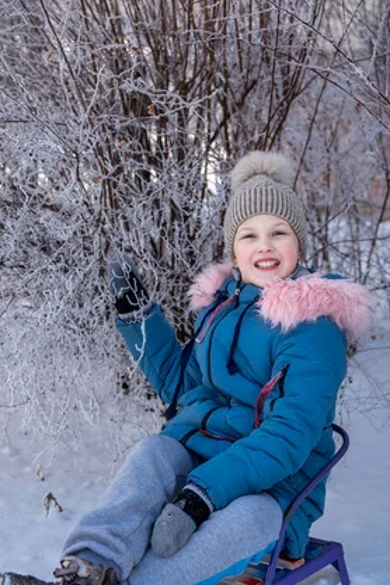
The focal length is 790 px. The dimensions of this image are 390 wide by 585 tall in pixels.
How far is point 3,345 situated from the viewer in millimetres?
3067

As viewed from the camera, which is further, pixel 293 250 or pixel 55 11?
pixel 55 11

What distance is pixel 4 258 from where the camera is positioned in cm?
297

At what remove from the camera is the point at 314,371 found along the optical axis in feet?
7.23

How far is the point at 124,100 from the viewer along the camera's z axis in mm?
3226

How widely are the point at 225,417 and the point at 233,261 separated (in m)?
0.56

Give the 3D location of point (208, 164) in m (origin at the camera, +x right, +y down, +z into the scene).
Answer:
(0.06, -0.53, 3.32)

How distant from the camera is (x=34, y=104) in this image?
2.96 meters

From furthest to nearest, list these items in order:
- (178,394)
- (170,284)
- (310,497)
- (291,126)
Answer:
(291,126), (170,284), (178,394), (310,497)

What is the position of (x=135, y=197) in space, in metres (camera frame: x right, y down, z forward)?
(-0.23, -0.37, 3.10)

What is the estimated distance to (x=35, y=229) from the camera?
9.72 ft

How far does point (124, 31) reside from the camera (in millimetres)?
3197

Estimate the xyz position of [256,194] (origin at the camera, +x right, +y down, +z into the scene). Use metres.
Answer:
(0.19, -0.31, 2.52)

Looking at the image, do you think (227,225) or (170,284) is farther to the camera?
(170,284)

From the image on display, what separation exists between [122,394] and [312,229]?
160 cm

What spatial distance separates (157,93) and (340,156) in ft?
6.89

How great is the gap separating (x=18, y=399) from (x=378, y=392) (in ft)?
6.21

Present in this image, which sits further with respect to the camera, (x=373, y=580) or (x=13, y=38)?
(x=13, y=38)

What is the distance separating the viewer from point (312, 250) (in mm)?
4948

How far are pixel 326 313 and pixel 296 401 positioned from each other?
30cm

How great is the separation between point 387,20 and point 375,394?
1.70 meters

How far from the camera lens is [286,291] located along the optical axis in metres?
2.32

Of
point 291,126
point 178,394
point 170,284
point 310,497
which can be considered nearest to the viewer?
point 310,497
